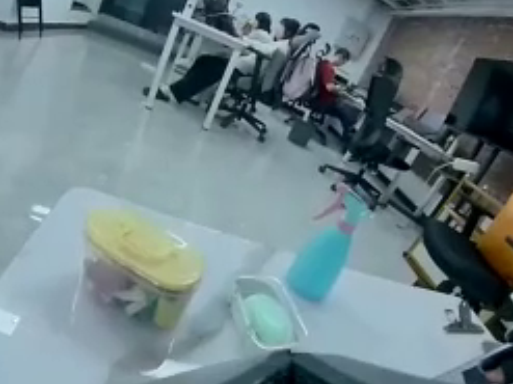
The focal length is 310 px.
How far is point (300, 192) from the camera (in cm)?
227.7
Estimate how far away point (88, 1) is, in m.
4.080
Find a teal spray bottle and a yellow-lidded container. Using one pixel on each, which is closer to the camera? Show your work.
Teal spray bottle: pixel (320, 260), depth: about 50.0 cm
Yellow-lidded container: pixel (140, 268), depth: about 29.5 cm
Compare the depths: 29.5 < 50.0
Closer to the camera: yellow-lidded container
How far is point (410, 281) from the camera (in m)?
1.820
